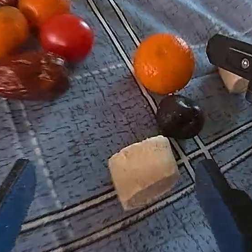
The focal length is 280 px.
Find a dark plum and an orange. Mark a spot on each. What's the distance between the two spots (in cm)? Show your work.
Dark plum: at (180, 118), depth ≈ 14.3 cm
Orange: at (163, 63), depth ≈ 15.1 cm
Offset across the image ≈ 3.0 cm
Depth offset = 15.1 − 14.3 = 0.8 cm
Distance = √(offset across the image² + depth offset²) = √(3.0² + 0.8²) = 3.1 cm
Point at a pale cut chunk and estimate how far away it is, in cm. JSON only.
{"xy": [143, 178], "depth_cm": 11.1}
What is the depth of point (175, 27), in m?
0.208
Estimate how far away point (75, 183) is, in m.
0.128
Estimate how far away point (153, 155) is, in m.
0.115
